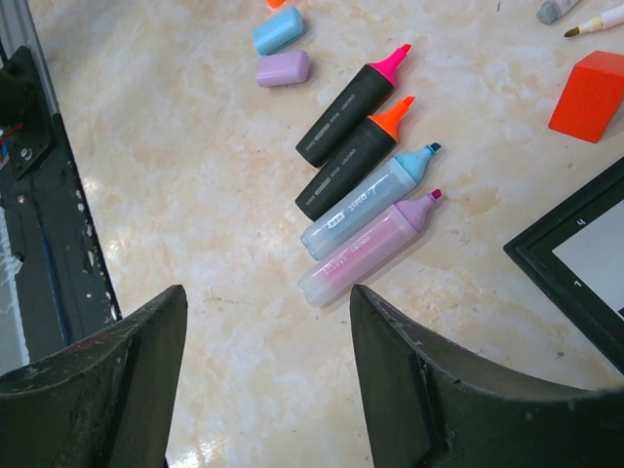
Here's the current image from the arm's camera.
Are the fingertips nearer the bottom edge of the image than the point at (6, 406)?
Nope.

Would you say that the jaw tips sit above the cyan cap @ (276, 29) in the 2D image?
Nope.

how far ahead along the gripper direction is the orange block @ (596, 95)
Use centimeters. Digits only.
10.7

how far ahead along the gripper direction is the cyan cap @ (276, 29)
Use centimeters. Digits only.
25.0

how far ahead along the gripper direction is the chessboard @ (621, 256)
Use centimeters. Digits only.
3.2

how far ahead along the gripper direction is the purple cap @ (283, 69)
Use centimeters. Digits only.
21.5

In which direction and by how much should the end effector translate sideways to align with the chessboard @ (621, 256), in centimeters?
right: 15.6

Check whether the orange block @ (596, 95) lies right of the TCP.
Yep.

